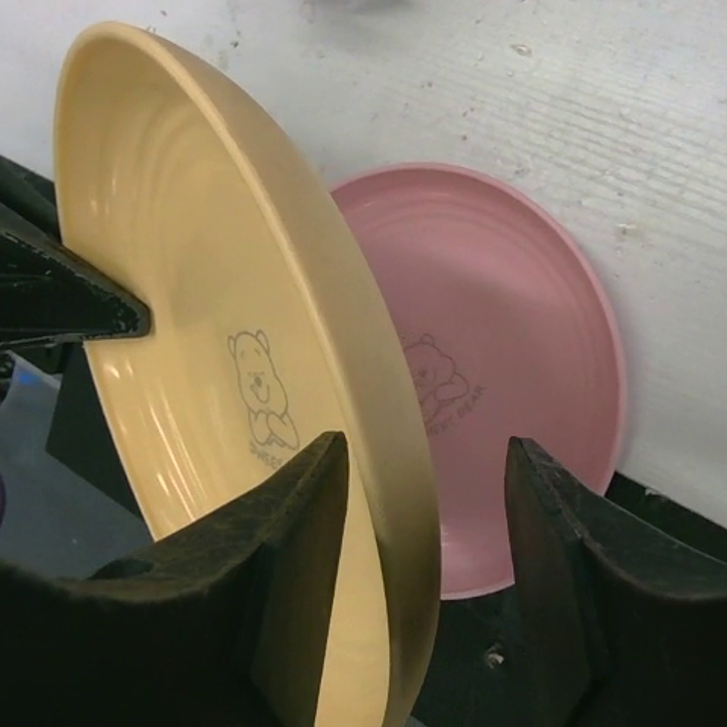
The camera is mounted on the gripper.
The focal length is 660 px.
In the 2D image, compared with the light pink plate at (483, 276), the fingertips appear lower.
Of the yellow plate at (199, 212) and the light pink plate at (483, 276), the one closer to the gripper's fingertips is the yellow plate.
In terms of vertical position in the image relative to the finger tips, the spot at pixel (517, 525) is further down.
